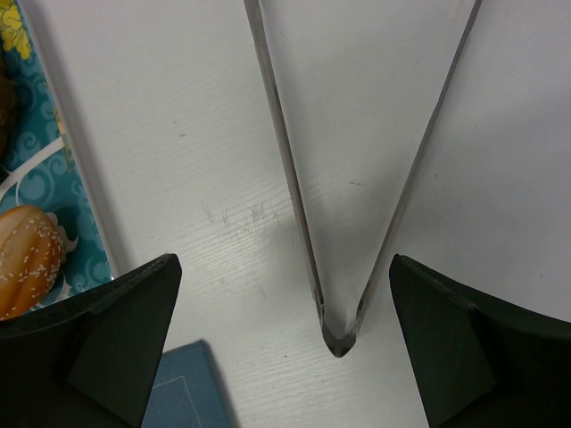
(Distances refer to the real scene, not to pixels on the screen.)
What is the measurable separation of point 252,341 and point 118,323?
147 millimetres

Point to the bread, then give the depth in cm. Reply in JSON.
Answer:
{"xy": [26, 259], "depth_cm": 21.6}

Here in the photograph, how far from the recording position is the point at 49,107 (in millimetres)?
253

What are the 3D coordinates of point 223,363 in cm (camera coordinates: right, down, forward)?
(-3.9, 10.1, 23.5)

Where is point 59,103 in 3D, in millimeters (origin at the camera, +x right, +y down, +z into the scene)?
(-159, -78, 249)

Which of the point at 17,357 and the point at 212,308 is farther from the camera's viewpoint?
the point at 212,308

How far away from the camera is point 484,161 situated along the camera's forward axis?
0.661 feet

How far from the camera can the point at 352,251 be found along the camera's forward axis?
0.218 m

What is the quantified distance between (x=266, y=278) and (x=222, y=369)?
69 mm

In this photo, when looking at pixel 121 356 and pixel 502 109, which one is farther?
pixel 502 109

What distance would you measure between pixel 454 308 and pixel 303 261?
0.138 metres

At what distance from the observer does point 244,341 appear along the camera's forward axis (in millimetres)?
232

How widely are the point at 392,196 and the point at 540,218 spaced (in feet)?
0.269

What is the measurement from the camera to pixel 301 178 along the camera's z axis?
22.3cm

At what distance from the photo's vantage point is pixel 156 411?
9.53 inches

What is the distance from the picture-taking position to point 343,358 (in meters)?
0.220

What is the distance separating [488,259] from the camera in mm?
202

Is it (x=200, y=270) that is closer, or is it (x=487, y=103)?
(x=487, y=103)

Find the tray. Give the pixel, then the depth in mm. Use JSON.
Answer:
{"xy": [41, 161], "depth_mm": 255}
